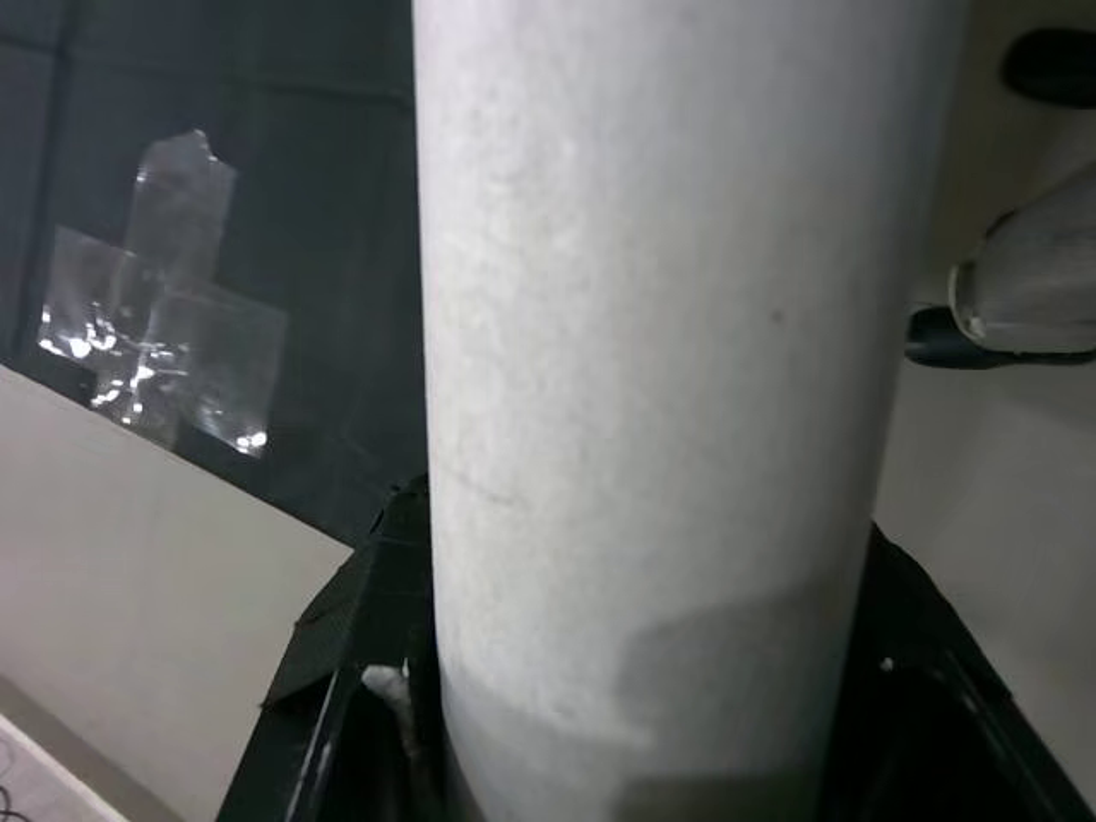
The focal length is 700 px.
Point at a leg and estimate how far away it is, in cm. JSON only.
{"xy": [668, 345], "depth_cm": 4.9}
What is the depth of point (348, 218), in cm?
25.7
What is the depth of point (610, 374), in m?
0.050
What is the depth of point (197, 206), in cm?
29.8
